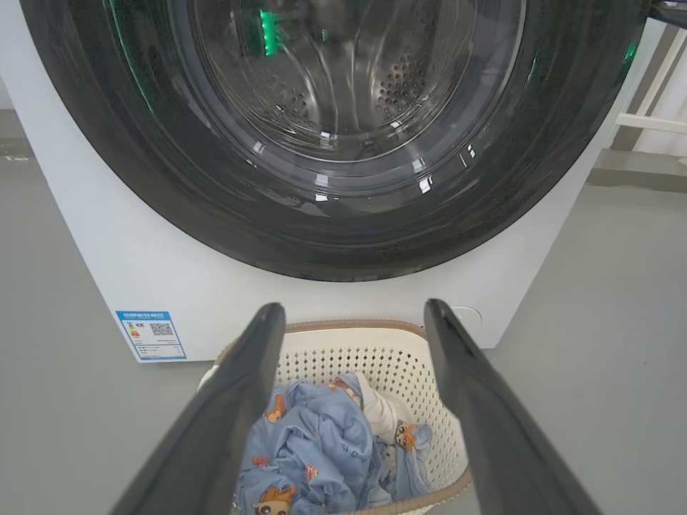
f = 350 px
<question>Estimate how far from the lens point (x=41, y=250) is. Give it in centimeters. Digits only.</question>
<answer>74.0</answer>
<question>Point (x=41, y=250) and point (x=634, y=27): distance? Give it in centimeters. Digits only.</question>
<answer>99.5</answer>
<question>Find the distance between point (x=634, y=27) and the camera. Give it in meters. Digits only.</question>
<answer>0.252</answer>
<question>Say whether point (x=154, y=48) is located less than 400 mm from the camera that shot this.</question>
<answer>Yes</answer>
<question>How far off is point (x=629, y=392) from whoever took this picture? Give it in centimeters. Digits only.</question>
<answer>55.7</answer>
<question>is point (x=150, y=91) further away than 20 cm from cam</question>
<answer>Yes</answer>
